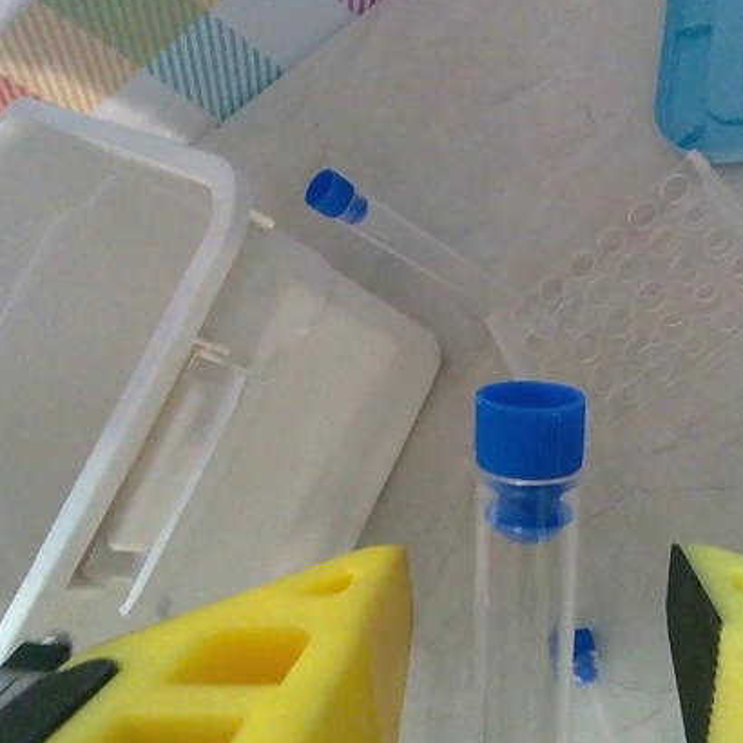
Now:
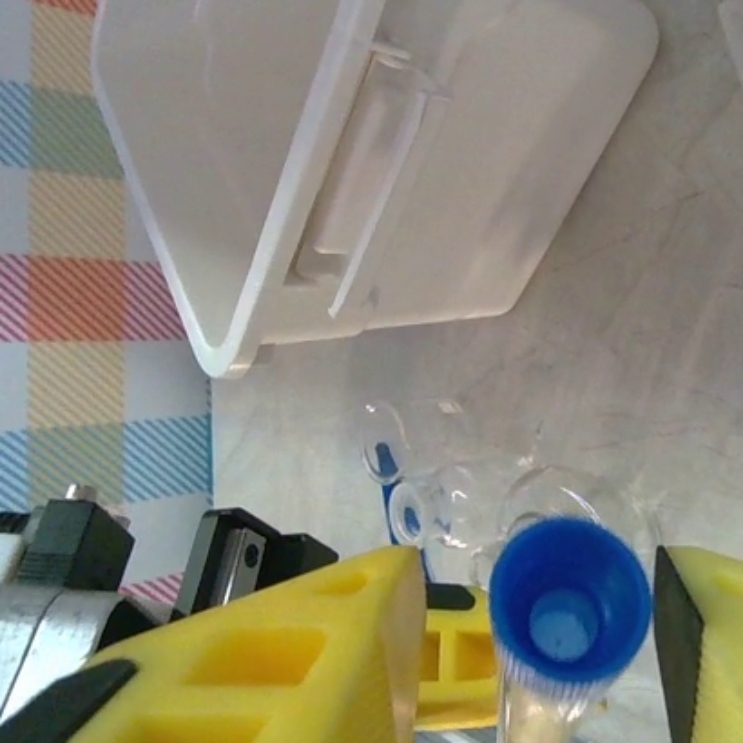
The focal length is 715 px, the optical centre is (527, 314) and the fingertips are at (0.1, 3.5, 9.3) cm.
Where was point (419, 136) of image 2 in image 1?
[236, 414]
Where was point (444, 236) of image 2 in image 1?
[247, 537]
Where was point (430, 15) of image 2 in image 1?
[248, 321]
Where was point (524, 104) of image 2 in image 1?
[329, 403]
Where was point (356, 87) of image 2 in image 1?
[175, 378]
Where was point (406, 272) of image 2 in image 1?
[203, 578]
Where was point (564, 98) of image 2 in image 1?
[364, 400]
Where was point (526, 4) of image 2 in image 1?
[330, 318]
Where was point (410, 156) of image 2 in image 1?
[226, 434]
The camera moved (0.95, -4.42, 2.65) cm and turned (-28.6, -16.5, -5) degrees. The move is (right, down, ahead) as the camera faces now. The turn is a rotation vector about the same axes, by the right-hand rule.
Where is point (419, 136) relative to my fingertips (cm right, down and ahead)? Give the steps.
Same point in image 1: (236, 414)
Lens distortion: small
Without the rotation = (236, 414) rotated by (28.6, 16.5, 5) degrees = (458, 31)
Shift in y = 31 - 136 = -105 px
Pixels from centre = 31 - 314 = -283 px
Depth = (focal length · move down - pixels from centre · move ahead) / shift = (715 · (-4.42) - (-283) · 2.65) / (-105) = (-3160.3 - (-749.95)) / (-105) = -2410.35 / (-105) = 23.0 cm
Right of the camera = (x - centre x) · depth / focal length = (419 - 527) · 23.0 / 715 = -3.5 cm
Down from the camera = (y - centre y) · depth / focal length = (136 - 314) · 23.0 / 715 = -5.7 cm
Offset = (right, down, depth) - fingertips = (-3.5, -5.7, 23.0) - (0.1, 3.5, 9.3) = (-3.6, -9.2, 13.7) cm
Is that point where the fingertips would close? no
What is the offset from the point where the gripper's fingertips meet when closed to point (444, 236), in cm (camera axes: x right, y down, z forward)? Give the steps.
Same point in image 1: (247, 537)
Lens distortion: small
Without the rotation = (247, 537) rotated by (28.6, 16.5, 5) degrees = (471, 152)
Shift in y = 152 - 236 = -84 px
Pixels from centre = 152 - 314 = -162 px
Depth = (focal length · move down - pixels from centre · move ahead) / shift = (715 · (-4.42) - (-162) · 2.65) / (-84) = (-3160.3 - (-429.3)) / (-84) = -2731 / (-84) = 32.5 cm
Right of the camera = (x - centre x) · depth / focal length = (444 - 527) · 32.5 / 715 = -3.8 cm
Down from the camera = (y - centre y) · depth / focal length = (236 - 314) · 32.5 / 715 = -3.5 cm
Offset = (right, down, depth) - fingertips = (-3.8, -3.5, 32.5) - (0.1, 3.5, 9.3) = (-3.9, -7.0, 23.2) cm
Is that point where the fingertips would close? no
